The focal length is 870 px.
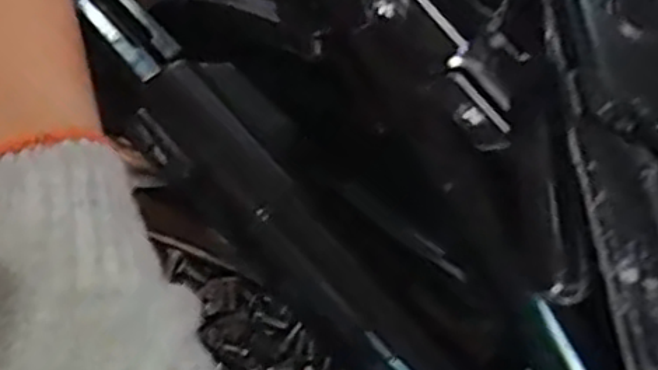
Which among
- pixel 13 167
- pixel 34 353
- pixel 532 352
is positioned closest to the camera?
pixel 34 353

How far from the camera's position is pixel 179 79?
0.257 meters

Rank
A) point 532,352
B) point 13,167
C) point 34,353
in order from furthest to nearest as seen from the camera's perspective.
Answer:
point 532,352
point 13,167
point 34,353

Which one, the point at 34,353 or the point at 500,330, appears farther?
the point at 500,330

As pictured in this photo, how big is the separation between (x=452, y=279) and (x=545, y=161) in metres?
0.057

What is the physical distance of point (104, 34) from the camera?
0.258 m

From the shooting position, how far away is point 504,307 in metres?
0.242

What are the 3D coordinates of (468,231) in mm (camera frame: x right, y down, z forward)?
(38, 13, 248)

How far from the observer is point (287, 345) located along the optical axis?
0.304 m

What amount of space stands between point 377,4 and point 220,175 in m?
0.070

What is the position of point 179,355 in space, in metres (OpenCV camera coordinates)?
(-0.035, 0.040, 0.201)

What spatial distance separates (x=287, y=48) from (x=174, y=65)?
0.034 m

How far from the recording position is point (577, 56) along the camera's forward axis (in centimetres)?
18.4

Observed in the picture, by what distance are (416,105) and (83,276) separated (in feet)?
0.361

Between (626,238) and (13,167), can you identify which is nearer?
(626,238)

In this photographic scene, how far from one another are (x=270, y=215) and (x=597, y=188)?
3.83 inches

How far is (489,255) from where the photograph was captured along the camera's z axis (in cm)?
24.5

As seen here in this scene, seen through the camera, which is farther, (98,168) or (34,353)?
(98,168)

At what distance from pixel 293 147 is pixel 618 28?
0.111 metres

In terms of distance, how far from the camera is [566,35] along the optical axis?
0.185 meters

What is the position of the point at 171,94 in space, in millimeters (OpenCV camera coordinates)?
(-47, -27, 256)

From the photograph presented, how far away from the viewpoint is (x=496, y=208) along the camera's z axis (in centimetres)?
24.4

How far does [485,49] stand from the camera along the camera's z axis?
214mm
